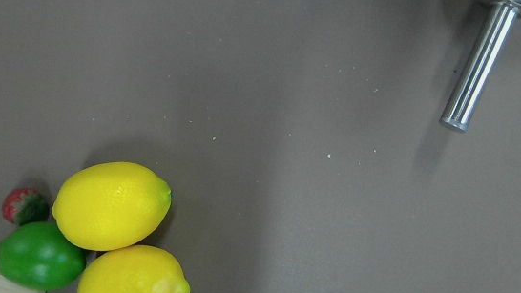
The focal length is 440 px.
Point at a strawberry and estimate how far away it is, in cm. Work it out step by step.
Location: (24, 206)
Opposite edges: (25, 188), (25, 223)
Apparent span = 223 - 188 = 35 px
Physical span ~ 2.9 cm
Distance from the camera = focal length * physical span / apparent span = 440 * 2.9 / 35 = 36.5 cm
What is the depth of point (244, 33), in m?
0.368
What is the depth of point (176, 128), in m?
0.375
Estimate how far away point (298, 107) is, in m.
0.365
